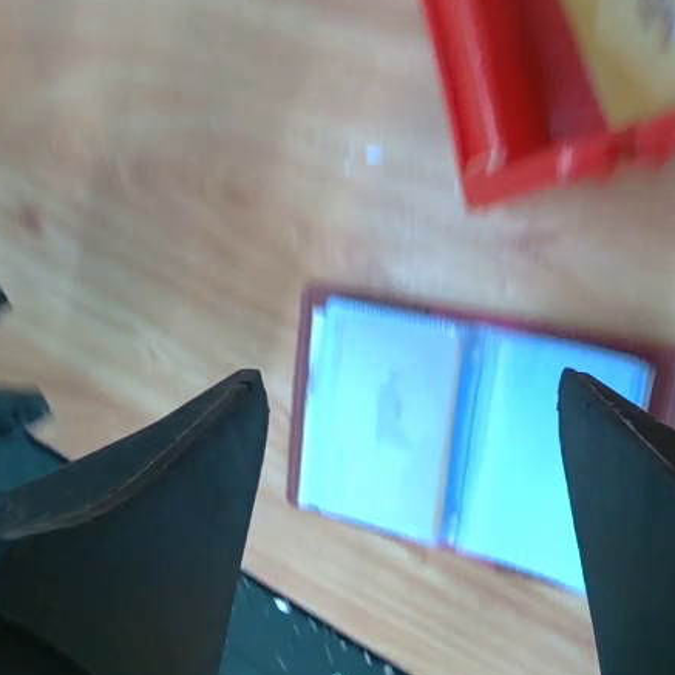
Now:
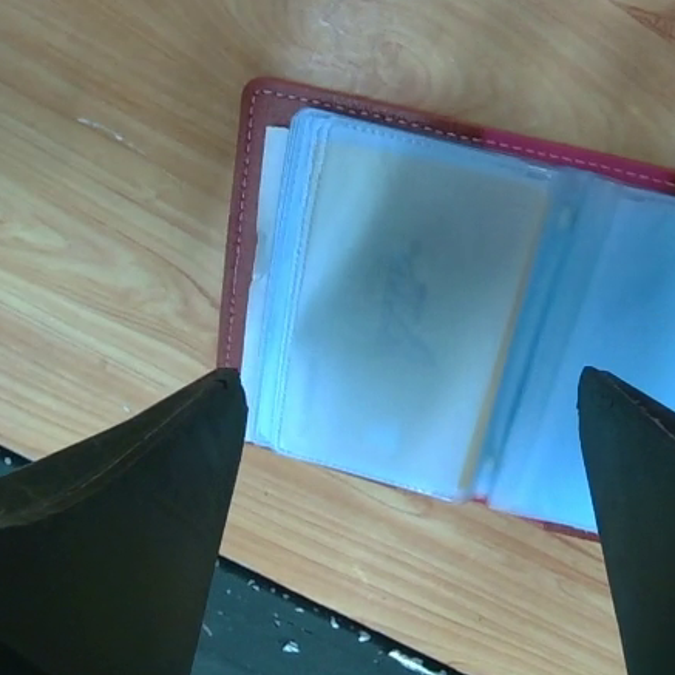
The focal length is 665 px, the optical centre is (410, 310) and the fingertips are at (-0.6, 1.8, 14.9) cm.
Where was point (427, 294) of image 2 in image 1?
[401, 403]
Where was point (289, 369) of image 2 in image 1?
[328, 453]
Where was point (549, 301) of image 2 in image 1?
[472, 406]
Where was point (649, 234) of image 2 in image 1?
[522, 360]
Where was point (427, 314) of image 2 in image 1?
[403, 416]
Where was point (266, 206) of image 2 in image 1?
[313, 354]
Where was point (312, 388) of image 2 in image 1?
[341, 465]
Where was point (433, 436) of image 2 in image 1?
[415, 497]
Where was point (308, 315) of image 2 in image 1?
[337, 418]
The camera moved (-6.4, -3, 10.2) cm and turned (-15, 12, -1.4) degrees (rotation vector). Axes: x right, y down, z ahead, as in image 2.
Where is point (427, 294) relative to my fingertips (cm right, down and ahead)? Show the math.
Match in image 1: (401, 403)
Lens distortion: small
With the camera's turn undone = (401, 403) rotated by (15, -12, 1.4) degrees = (258, 225)
Parallax in x = 258 - 427 = -169 px
Pixels from centre = 258 - 410 = -152 px
Depth = (focal length · move right - pixels from centre · move ahead) / parallax = (665 · (-6.4) - (-152) · 10.2) / (-169) = (-4256 - (-1550.4)) / (-169) = -2705.6 / (-169) = 16.0 cm
Right of the camera = (x - centre x) · depth / focal length = (427 - 410) · 16.0 / 665 = 0.4 cm
Down from the camera = (y - centre y) · depth / focal length = (294 - 310) · 16.0 / 665 = -0.4 cm
Offset = (right, down, depth) - fingertips = (0.4, -0.4, 16.0) - (-0.6, 1.8, 14.9) = (1.0, -2.2, 1.1) cm
Would the fingertips close on that exact spot? no
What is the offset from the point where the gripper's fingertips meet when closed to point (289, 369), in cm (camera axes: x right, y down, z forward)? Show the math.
Match in image 1: (328, 453)
Lens distortion: small
With the camera's turn undone = (328, 453) rotated by (15, -12, 1.4) degrees = (182, 275)
Parallax in x = 182 - 289 = -107 px
Pixels from centre = 182 - 410 = -228 px
Depth = (focal length · move right - pixels from centre · move ahead) / parallax = (665 · (-6.4) - (-228) · 10.2) / (-107) = (-4256 - (-2325.6)) / (-107) = -1930.4 / (-107) = 18.0 cm
Right of the camera = (x - centre x) · depth / focal length = (289 - 410) · 18.0 / 665 = -3.3 cm
Down from the camera = (y - centre y) · depth / focal length = (369 - 310) · 18.0 / 665 = 1.6 cm
Offset = (right, down, depth) - fingertips = (-3.3, 1.6, 18.0) - (-0.6, 1.8, 14.9) = (-2.7, -0.2, 3.1) cm
Would the fingertips close on that exact spot? no
